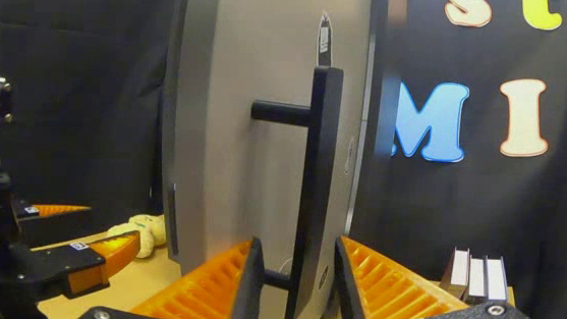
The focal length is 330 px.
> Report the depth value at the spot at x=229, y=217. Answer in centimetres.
I'd estimate 15 cm.
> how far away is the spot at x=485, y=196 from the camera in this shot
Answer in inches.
It's roughly 36 in from the lens.
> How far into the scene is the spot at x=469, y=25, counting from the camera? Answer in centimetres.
It's 101 cm away.
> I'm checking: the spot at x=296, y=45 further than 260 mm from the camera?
no
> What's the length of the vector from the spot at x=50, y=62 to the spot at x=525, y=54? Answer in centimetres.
That's roughly 149 cm.
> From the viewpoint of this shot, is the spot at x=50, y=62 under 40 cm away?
no
